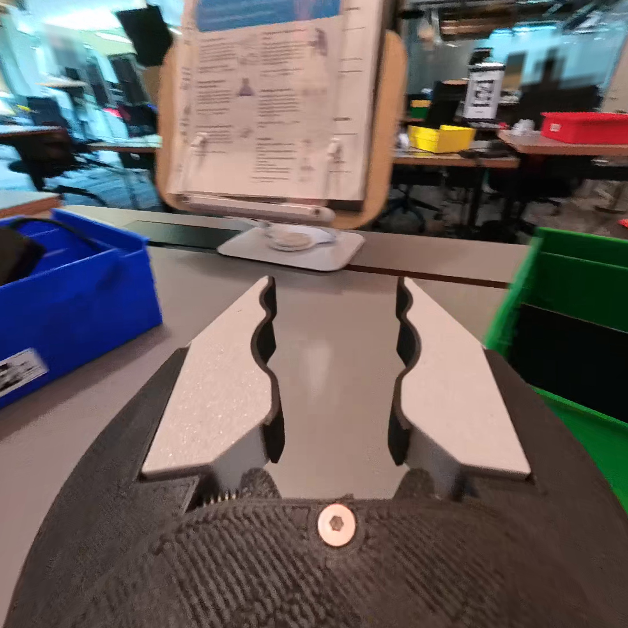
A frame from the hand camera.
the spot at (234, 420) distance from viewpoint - 7.2cm
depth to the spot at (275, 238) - 57.6cm
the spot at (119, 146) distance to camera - 194.4cm
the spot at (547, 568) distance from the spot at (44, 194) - 110.5cm
